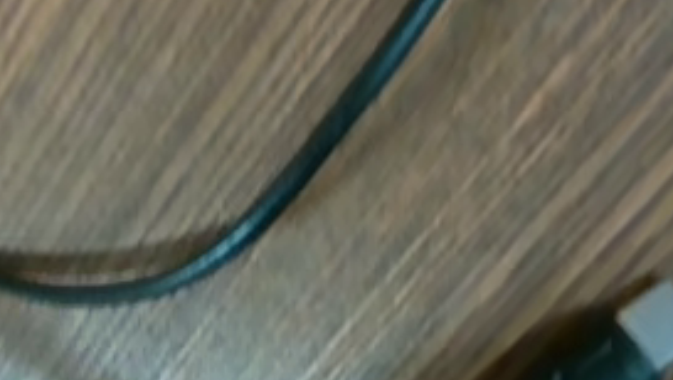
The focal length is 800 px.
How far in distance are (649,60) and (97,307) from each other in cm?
8.5

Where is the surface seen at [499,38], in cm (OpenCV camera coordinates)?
(2.0, -1.8, 10.1)

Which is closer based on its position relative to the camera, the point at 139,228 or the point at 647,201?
the point at 647,201

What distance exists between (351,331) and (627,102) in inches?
1.75

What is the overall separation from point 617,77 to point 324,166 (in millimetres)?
38

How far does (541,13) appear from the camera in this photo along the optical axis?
0.325 feet

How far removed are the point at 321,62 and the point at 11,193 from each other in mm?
58

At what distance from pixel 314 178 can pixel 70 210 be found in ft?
0.14

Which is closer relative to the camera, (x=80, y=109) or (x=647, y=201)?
(x=647, y=201)

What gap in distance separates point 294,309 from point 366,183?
0.79 inches

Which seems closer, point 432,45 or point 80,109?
point 432,45

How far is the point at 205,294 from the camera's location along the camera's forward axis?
0.12 metres

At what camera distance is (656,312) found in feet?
0.31

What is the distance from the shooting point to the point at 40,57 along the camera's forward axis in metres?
0.13

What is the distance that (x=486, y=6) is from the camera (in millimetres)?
101

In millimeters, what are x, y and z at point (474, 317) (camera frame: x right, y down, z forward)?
(17, 16, 101)

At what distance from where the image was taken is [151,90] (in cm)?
11.9

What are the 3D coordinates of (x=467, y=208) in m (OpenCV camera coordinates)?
(0.016, 0.002, 0.102)

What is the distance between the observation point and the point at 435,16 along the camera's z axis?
10.4 centimetres

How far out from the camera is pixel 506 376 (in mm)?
100

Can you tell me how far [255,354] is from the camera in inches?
4.42
